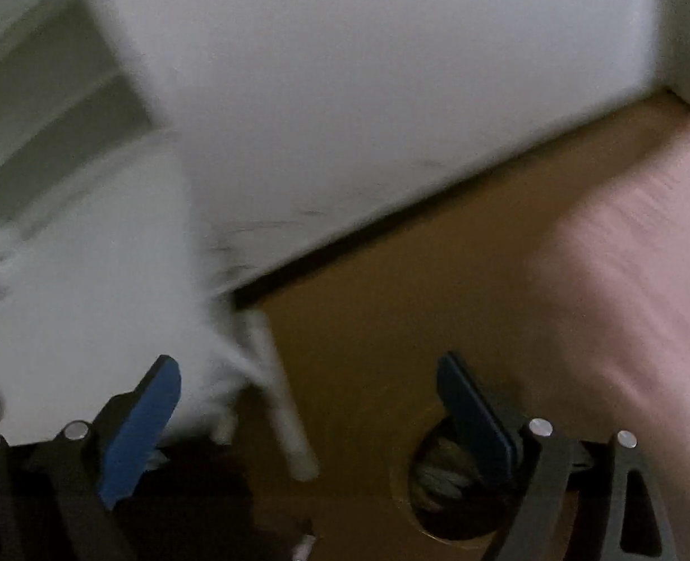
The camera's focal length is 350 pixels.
Question: Identify whichever of point (290,215) and point (336,453) lies farther from the camera. Tell me briefly.
Answer: When point (290,215) and point (336,453) are compared by camera distance, the farther is point (290,215).

Question: What's the range from the camera to point (359,531)? Tell me briefly.
Answer: From the lens, point (359,531) is about 0.581 metres away.

Question: Please estimate how far point (482,307) lies from point (359,531). Tell me briefly.
Answer: The straight-line distance between point (482,307) and point (359,531) is 0.608 metres.

Question: Report the depth value at point (482,307). Tell me briefly.
Answer: Point (482,307) lies at roughly 0.841 metres from the camera.

Question: I'd like to know which is nearer the camera: point (378,323) or point (561,240). Tell me briefly.
Answer: Depth-wise, of point (378,323) and point (561,240), the nearer is point (561,240).

